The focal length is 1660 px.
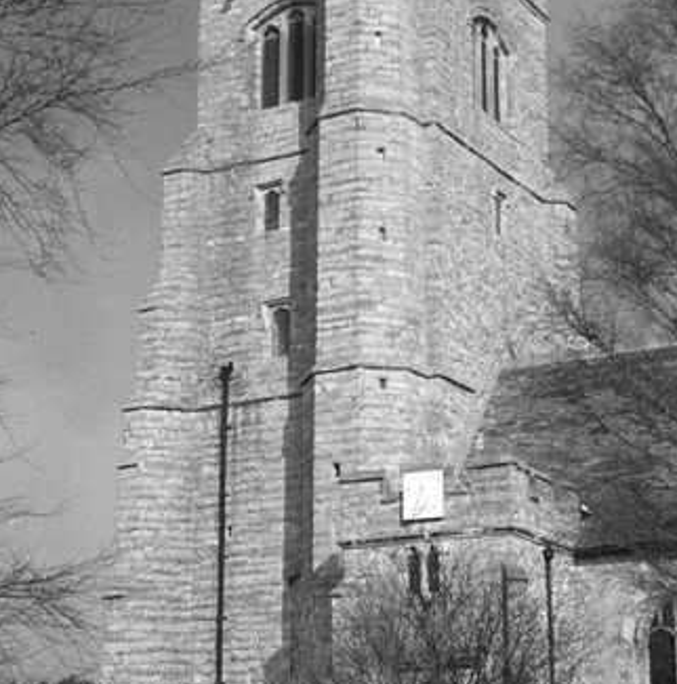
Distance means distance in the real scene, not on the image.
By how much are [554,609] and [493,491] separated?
2121 millimetres

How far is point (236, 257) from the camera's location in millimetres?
34048

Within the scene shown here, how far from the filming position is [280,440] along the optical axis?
3213 centimetres

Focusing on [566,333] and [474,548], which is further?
[474,548]

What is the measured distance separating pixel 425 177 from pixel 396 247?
201 centimetres

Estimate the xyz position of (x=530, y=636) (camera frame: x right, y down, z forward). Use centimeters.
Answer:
(259, 396, 2245)

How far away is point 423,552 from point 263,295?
8.12 m

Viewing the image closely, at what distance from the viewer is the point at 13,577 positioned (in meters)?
9.55

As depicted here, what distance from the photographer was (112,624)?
3168 centimetres

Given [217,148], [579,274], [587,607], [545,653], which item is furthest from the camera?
[217,148]

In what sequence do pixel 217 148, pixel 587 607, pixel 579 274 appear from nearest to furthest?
pixel 579 274 → pixel 587 607 → pixel 217 148

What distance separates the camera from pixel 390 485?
92.0 ft

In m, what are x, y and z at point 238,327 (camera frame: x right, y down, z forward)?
(-2.00, -0.30, 33.43)

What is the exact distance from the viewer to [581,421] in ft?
99.4

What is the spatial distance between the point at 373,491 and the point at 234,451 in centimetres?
523

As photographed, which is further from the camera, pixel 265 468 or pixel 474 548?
pixel 265 468

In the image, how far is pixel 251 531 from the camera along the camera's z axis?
31.9 metres

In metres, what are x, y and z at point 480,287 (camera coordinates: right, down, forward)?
(2.92, -1.13, 34.07)

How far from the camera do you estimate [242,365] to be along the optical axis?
109 feet

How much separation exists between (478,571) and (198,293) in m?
10.6

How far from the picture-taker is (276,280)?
109 ft

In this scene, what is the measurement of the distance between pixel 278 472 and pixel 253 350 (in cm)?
266

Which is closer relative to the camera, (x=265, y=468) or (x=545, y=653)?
(x=545, y=653)
